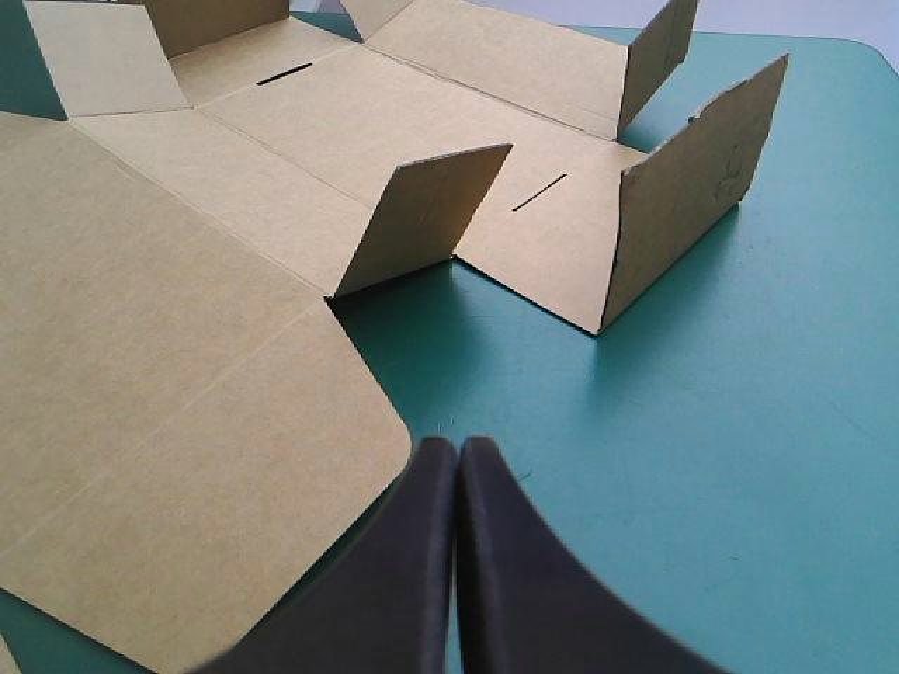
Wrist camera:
| the teal-green table cover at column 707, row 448 camera range | 0.317 m. |
| lateral move to align with the teal-green table cover | 0.116 m to the right. |
